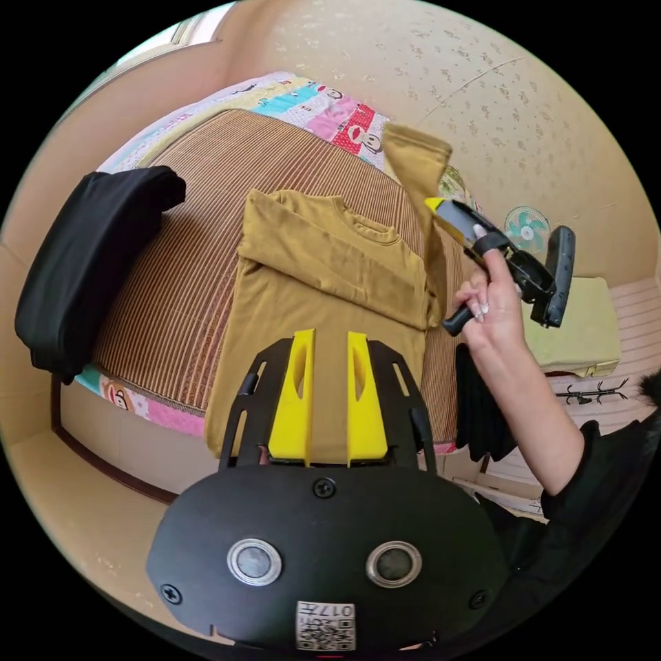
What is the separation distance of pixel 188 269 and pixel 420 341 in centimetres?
53.8

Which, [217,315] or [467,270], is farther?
[467,270]

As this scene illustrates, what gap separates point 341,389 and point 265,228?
0.332 metres

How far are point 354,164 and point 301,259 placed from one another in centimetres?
45.5

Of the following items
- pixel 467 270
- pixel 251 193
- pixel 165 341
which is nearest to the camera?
pixel 165 341

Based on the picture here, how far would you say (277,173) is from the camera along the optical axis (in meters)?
0.359

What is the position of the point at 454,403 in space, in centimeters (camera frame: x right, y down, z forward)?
(40.0, 21.7, 54.9)

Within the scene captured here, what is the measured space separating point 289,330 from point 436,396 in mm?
451

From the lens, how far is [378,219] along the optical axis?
47.9 centimetres

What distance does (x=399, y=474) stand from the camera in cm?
4.9

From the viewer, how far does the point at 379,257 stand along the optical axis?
0.439 meters

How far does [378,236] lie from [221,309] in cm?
40.3

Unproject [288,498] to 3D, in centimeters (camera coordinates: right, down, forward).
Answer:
(-1.3, 4.5, 4.3)

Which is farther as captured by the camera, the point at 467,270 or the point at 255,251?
the point at 467,270

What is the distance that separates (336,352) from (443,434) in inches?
17.88

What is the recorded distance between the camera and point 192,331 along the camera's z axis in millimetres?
270

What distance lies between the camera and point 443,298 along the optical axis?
1.832 feet

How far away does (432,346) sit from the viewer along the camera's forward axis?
51.4 centimetres

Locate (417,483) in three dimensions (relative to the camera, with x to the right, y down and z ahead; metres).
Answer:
(0.025, 0.044, 0.046)

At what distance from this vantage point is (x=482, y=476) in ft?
5.289

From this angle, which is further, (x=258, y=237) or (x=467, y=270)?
(x=467, y=270)

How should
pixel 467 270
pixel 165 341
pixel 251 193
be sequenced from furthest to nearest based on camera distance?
pixel 467 270 → pixel 251 193 → pixel 165 341

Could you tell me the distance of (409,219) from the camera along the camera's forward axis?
547 millimetres
